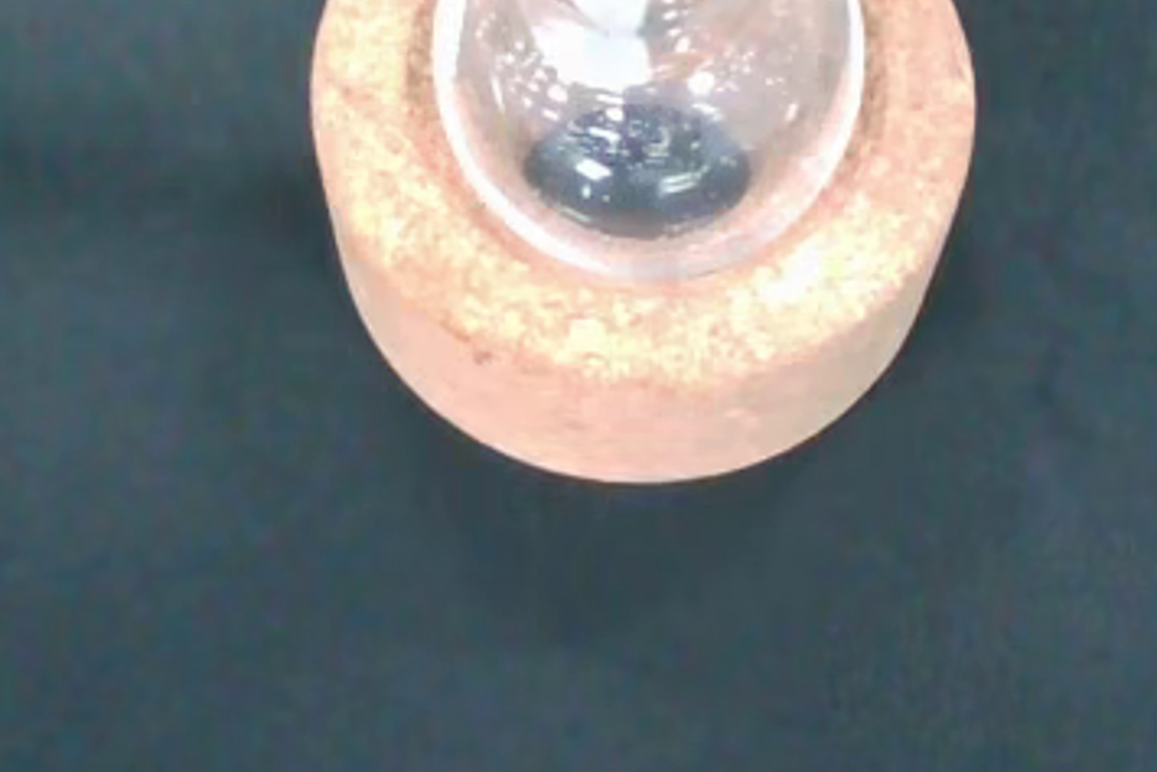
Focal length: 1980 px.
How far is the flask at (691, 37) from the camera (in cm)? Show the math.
Real span: about 4.9 cm
Endpoints: (435, 37), (862, 37)
Apparent span = 862 - 435 = 427 px
Depth = focal length * real span / apparent span = 1980 * 4.9 / 427 = 22.7 cm
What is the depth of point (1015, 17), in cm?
27.2
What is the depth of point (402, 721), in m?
0.24
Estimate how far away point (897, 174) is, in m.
0.23
